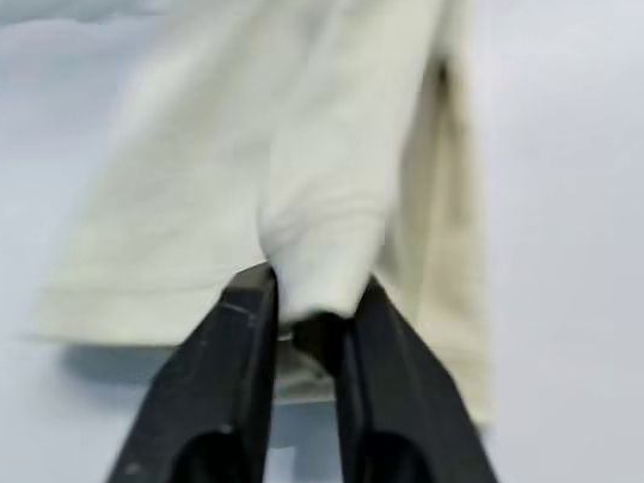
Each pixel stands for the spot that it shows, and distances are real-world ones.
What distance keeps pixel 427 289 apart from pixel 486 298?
0.018 m

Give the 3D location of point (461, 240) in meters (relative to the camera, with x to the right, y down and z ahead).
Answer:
(0.046, 0.000, 0.120)

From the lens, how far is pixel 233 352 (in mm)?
61

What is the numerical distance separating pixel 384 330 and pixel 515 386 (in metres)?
0.065

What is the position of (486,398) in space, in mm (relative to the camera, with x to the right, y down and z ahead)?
(47, 45, 106)

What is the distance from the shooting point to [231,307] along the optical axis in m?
0.068

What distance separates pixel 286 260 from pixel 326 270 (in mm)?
11

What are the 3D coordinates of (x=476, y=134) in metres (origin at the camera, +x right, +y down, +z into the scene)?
(0.055, -0.038, 0.132)

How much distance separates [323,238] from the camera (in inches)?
3.18

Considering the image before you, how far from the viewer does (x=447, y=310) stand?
114mm

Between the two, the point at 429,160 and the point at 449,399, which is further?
the point at 429,160

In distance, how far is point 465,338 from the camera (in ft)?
0.364

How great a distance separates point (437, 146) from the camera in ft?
0.437

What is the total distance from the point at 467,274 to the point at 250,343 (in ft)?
0.262

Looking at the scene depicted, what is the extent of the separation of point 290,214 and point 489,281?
6.9cm

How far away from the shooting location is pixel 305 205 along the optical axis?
9.4 centimetres

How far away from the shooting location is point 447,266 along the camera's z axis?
0.388 ft

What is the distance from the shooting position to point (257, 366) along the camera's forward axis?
6.1cm

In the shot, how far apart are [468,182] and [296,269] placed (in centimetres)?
7.9
